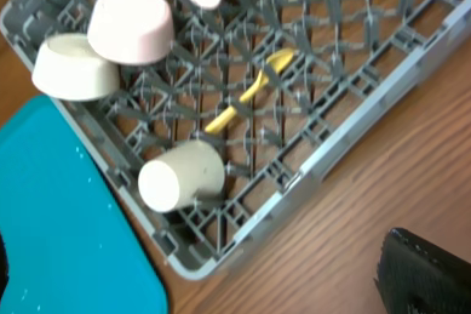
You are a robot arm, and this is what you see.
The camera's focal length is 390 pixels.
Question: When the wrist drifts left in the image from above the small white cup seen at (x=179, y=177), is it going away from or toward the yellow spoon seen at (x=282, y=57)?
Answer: Away from.

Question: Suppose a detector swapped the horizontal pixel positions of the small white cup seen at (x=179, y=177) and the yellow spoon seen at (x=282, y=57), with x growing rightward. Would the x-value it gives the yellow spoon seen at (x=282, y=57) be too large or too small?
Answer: Too small.

